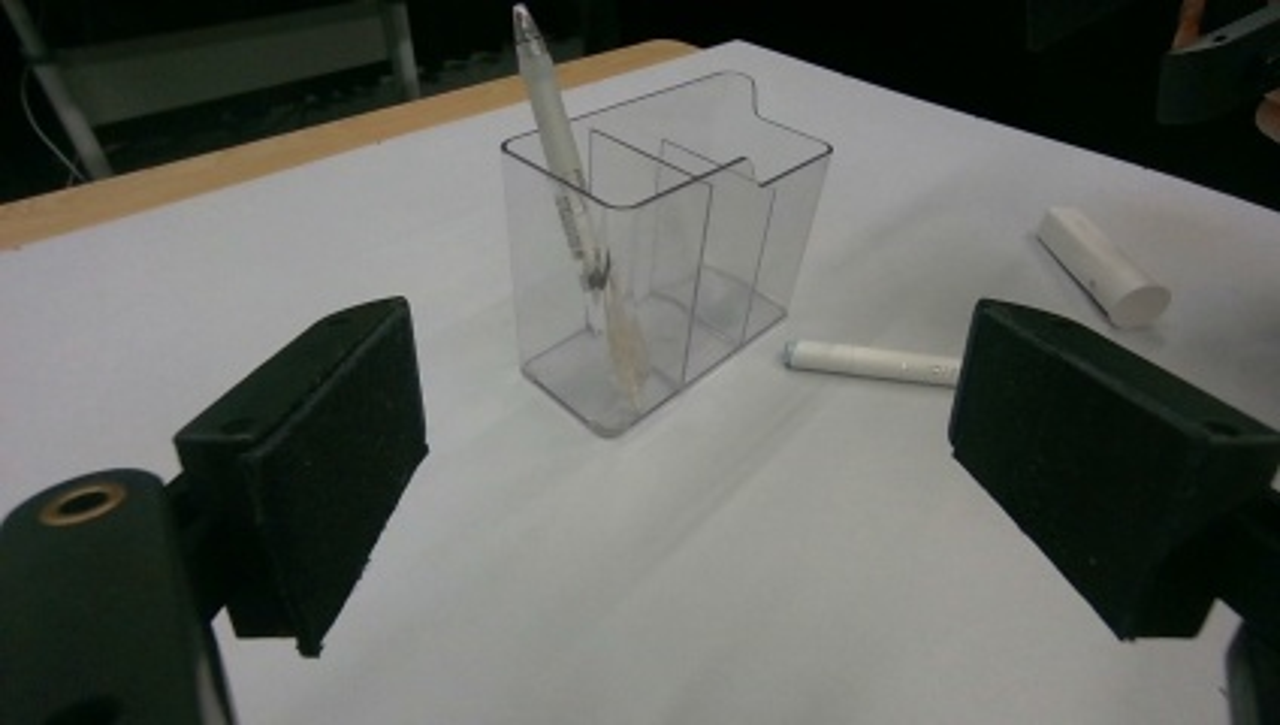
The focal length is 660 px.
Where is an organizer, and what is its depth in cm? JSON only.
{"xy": [698, 191], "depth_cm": 21.2}
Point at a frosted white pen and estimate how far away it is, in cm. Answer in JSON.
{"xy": [807, 354], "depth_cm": 29.1}
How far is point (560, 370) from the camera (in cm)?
26.0
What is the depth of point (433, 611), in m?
0.20
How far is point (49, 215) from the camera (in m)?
0.39
